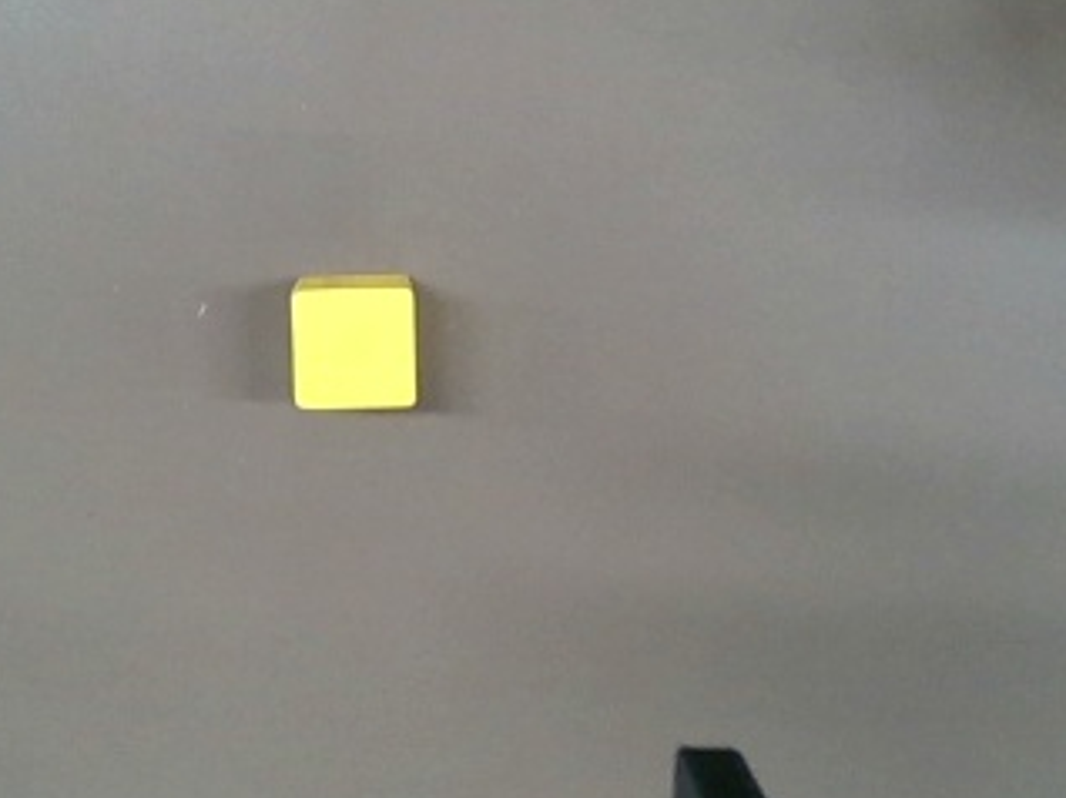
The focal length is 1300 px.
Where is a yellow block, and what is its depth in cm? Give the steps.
Location: (353, 343)
Edge pixels: (355, 276), (355, 410)
Size in pixels = 410 - 276 = 134 px
Physical size ≈ 5.5 cm
Depth = focal length × physical size / size in pixels = 1300 × 5.5 / 134 = 53.4 cm
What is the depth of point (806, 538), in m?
0.588
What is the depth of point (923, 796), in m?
0.606
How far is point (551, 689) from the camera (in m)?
0.601
